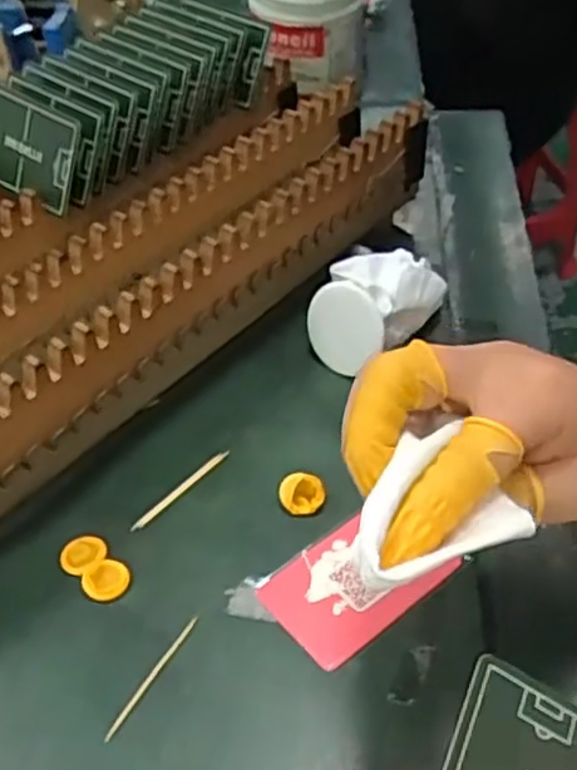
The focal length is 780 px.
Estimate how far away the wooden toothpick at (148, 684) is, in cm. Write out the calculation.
Opposite edges: (196, 617), (104, 742)
Actual size ≈ 6.7 cm
Size in pixels = sqrt((196 - 104)^2 + (742 - 617)^2) = 155 px
Distance = focal length * actual size / size in pixels = 780 * 6.7 / 155 = 33.7 cm
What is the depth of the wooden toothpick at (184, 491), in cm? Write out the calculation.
Opposite edges: (131, 532), (226, 451)
Actual size ≈ 6.5 cm
Size in pixels = sqrt((226 - 131)^2 + (532 - 451)^2) = 125 px
Distance = focal length * actual size / size in pixels = 780 * 6.5 / 125 = 40.6 cm
